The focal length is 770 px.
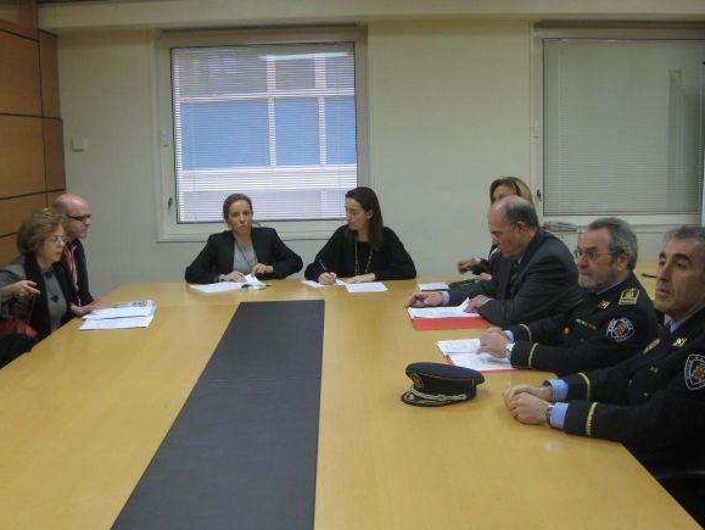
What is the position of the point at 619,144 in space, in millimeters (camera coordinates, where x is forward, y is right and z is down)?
(6105, 2120, -958)

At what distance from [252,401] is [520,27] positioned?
438cm

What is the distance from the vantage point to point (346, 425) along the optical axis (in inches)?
83.7

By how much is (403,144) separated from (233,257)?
1789 mm

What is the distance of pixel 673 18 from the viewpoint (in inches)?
231

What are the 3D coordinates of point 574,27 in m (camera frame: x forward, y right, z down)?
(5.97, 1.72, -1.85)

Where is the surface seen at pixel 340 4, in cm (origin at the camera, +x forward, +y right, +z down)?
(558, -9, -189)

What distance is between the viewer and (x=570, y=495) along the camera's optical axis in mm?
1645

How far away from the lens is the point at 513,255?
3.32 m

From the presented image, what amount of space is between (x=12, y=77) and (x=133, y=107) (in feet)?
3.01

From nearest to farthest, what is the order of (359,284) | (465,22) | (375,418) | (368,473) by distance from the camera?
(368,473) → (375,418) → (359,284) → (465,22)

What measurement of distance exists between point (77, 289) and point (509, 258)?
2379 mm

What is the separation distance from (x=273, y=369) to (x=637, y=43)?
4.67m

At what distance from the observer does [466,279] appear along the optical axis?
4.68 metres

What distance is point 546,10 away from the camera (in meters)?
5.60

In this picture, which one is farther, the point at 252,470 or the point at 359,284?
the point at 359,284

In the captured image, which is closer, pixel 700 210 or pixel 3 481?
pixel 3 481

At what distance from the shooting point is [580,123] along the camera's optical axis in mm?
6066

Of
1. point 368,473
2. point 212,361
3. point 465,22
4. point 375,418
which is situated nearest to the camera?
point 368,473

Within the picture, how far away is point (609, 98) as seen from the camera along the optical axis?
238 inches

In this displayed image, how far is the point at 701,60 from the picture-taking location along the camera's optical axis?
6.08m

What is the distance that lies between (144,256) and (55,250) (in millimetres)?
2349
